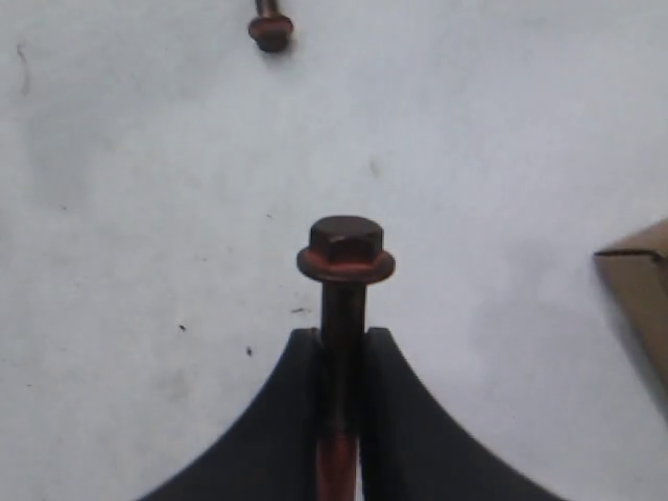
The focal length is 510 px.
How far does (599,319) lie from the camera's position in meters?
0.224

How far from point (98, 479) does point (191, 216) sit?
0.417 ft

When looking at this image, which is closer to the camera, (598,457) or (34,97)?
(598,457)

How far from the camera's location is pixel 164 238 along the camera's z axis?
0.786ft

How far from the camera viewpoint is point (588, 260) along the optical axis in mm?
226

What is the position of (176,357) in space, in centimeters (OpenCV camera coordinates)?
(-7.5, 5.9, 23.6)

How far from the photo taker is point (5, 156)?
0.248 m

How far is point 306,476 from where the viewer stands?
0.215 feet

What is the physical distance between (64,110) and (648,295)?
0.270 m

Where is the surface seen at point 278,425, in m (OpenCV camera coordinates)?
(-0.009, 0.030, 0.077)

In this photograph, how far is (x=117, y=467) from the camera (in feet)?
0.769

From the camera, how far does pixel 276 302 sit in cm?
23.4

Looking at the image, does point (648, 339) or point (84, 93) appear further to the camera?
point (84, 93)

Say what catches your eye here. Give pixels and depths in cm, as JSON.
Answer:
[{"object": "copper-coloured hex-head bolt", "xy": [342, 273], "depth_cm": 9.6}]

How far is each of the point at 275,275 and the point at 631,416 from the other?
0.546ft

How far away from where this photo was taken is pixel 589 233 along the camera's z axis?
0.742 feet

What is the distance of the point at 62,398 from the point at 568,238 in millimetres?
242
